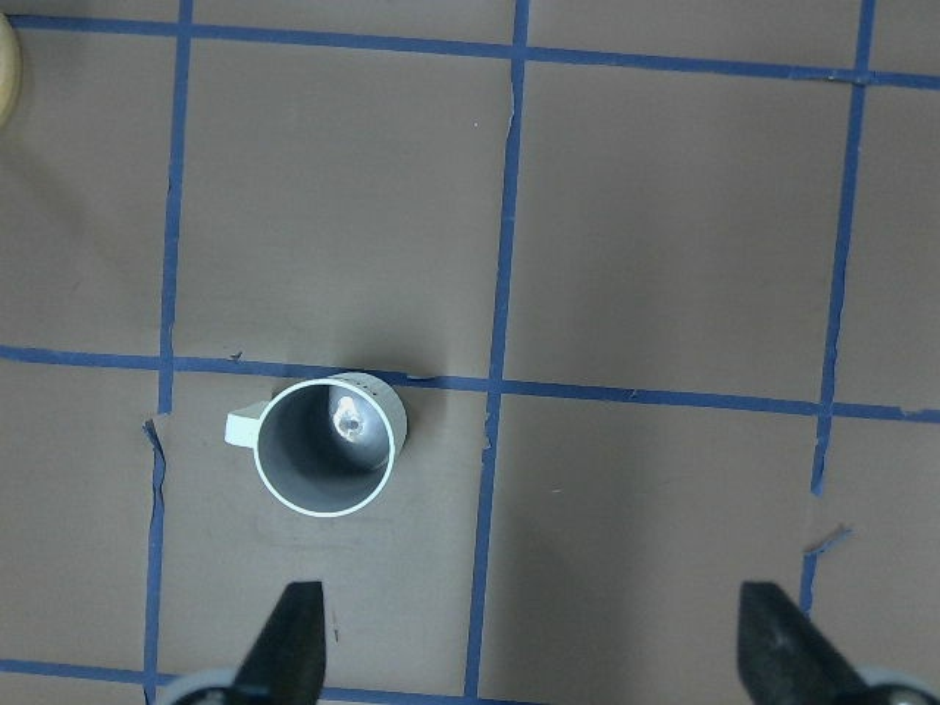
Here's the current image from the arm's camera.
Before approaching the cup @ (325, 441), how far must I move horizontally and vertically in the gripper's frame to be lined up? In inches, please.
Left by 4.9 inches, down by 1.7 inches

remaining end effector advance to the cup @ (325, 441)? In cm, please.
33.4 centimetres

